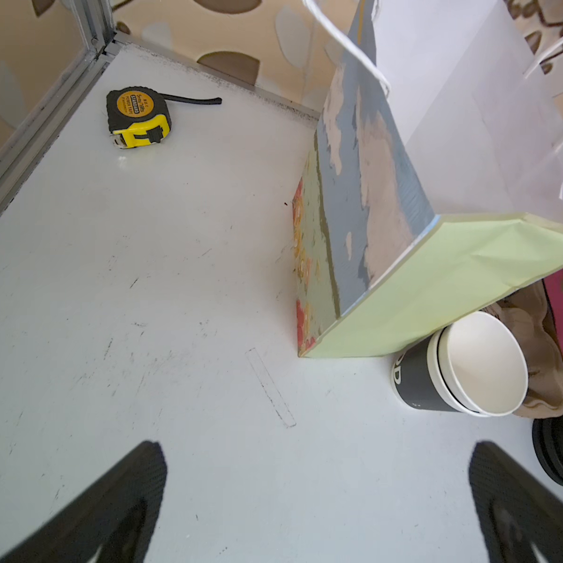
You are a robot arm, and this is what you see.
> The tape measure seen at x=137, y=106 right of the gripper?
no
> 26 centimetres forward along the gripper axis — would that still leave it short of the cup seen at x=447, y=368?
no
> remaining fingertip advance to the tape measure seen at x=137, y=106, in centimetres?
37.4
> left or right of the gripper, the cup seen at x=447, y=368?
right
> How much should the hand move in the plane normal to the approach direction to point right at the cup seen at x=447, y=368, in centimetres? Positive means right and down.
11.5, 10.4
